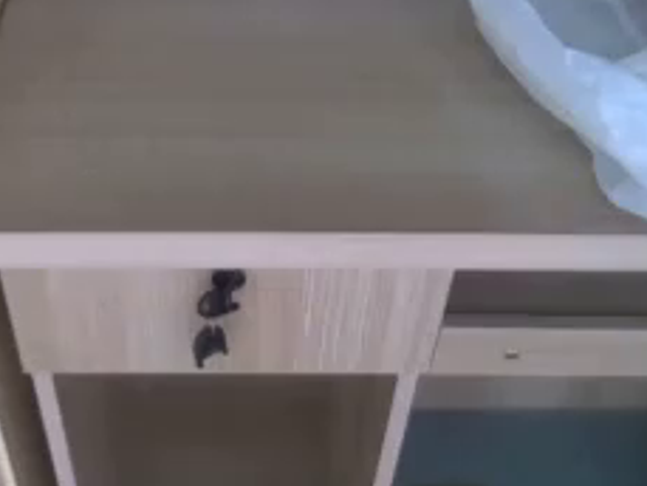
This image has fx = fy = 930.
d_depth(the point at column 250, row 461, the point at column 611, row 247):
0.481 m
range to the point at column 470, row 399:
1.289 m
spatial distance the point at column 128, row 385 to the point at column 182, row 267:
0.594 m
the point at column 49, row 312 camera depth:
0.589 m
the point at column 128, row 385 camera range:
1.111 m
